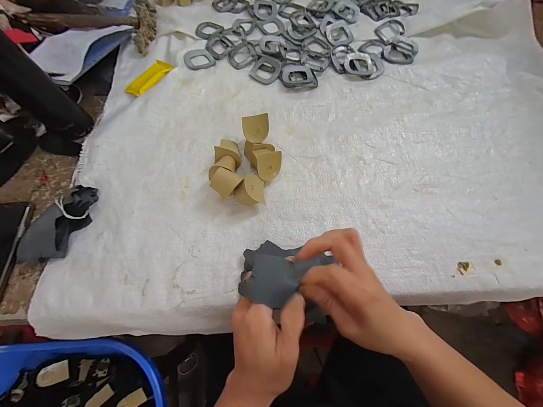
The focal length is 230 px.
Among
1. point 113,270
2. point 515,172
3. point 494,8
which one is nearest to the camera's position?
point 113,270

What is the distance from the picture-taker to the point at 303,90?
0.470 metres

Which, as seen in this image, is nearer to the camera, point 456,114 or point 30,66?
point 30,66

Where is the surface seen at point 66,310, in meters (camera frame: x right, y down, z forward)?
(-0.281, 0.146, 0.312)

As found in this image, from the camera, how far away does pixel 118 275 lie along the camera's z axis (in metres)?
0.328

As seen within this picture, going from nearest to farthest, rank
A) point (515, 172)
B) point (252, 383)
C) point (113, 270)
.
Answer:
point (252, 383) < point (113, 270) < point (515, 172)

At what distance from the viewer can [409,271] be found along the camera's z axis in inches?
12.90

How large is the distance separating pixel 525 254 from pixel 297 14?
661 millimetres

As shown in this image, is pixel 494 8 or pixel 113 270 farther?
pixel 494 8

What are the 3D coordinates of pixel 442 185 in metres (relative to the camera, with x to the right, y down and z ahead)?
(0.284, -0.030, 0.378)

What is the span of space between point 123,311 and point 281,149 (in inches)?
13.70

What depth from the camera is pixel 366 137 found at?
42.1 cm

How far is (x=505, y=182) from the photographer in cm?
37.8

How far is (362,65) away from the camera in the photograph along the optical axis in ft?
1.597

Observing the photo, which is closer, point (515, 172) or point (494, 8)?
point (515, 172)

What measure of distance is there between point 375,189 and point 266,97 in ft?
0.917

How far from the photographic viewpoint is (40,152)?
16.84 inches

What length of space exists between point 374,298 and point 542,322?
121.7 cm

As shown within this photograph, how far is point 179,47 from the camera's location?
0.515 metres

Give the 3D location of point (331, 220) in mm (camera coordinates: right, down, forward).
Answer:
(95, 26, 361)

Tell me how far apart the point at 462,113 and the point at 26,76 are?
74.3 cm

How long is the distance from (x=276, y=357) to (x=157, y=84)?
0.516 metres

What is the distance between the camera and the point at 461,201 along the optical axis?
37.1cm
